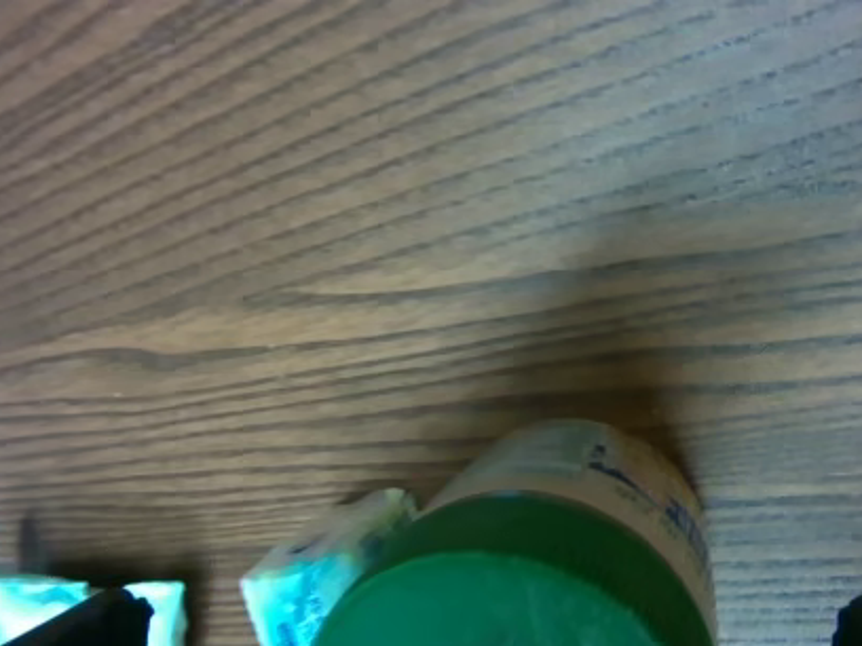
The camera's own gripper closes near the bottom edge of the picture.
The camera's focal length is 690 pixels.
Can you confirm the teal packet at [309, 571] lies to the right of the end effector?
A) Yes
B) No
B
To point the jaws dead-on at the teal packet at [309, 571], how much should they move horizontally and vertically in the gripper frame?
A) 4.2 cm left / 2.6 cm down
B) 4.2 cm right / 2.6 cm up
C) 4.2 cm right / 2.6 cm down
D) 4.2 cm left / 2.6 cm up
A
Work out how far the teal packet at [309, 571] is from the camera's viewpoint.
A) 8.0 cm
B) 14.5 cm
B
